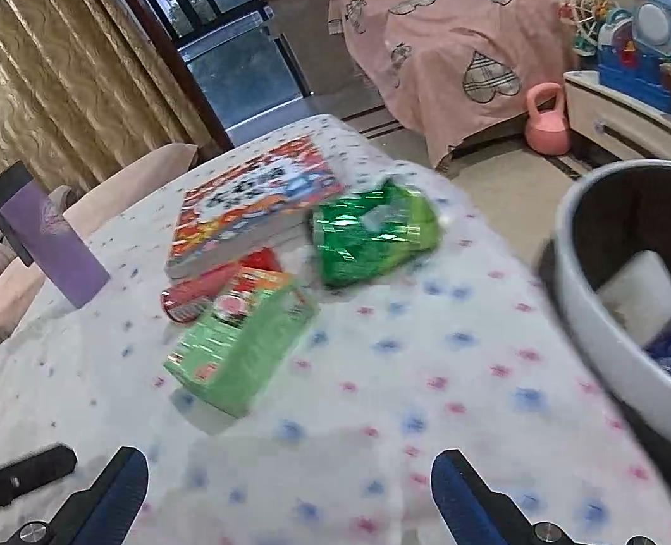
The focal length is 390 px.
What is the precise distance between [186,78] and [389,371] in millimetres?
2354

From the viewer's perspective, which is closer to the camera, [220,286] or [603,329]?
[603,329]

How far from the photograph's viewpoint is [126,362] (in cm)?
27.5

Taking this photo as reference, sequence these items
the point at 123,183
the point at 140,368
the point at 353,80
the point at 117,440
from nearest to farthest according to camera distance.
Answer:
the point at 117,440, the point at 140,368, the point at 123,183, the point at 353,80

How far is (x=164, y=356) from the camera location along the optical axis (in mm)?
263

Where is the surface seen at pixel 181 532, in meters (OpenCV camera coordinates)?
(-0.074, 0.125, 0.148)

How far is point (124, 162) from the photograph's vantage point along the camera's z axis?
2.059m

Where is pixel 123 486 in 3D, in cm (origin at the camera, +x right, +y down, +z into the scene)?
(-5.5, 5.4, 7.9)

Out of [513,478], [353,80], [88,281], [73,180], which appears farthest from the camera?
[353,80]

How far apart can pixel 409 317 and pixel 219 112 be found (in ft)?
12.302

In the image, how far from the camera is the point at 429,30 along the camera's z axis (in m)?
1.203

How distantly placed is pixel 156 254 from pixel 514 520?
0.431 meters

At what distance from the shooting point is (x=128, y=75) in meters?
1.758

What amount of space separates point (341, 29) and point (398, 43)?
653mm

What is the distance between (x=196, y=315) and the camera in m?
0.278

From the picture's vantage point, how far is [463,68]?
3.721 feet

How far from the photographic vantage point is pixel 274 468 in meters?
0.165

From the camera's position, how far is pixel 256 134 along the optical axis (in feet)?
9.840

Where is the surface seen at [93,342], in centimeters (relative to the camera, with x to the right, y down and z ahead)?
(-23.5, 6.1, 32.2)

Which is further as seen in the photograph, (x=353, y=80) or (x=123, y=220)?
(x=353, y=80)

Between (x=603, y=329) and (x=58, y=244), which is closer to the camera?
(x=603, y=329)

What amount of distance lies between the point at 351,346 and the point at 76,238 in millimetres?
371

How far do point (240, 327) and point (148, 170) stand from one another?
5.601 ft
